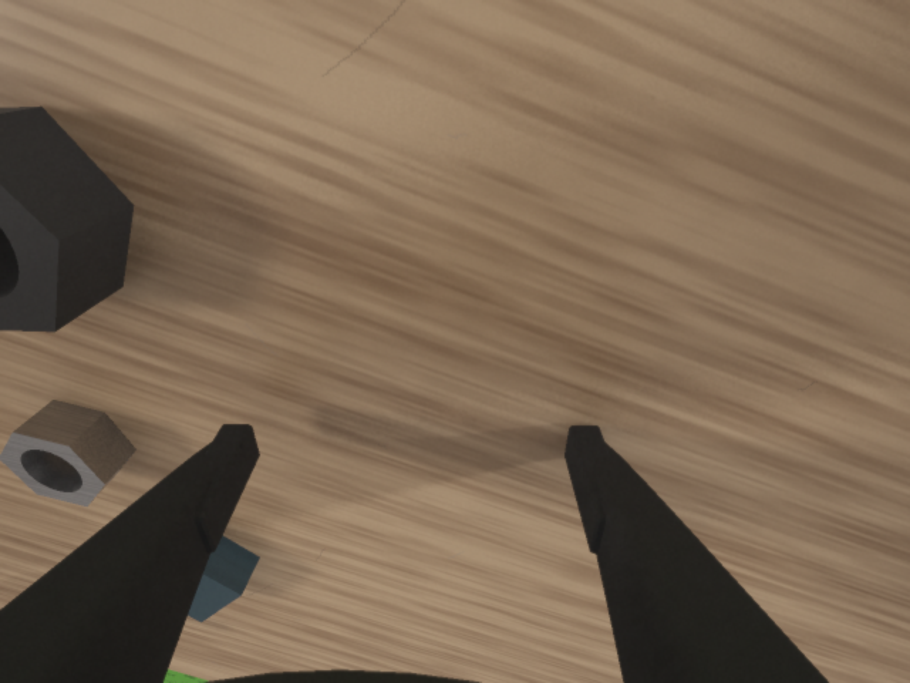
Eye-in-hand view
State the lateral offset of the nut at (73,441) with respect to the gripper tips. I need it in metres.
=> 0.090 metres to the left
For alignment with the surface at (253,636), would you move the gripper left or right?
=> left
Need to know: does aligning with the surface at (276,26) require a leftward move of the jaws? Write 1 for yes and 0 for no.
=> 1
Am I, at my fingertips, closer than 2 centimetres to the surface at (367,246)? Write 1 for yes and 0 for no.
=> 0
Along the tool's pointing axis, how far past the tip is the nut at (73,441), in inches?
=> 0.2 inches
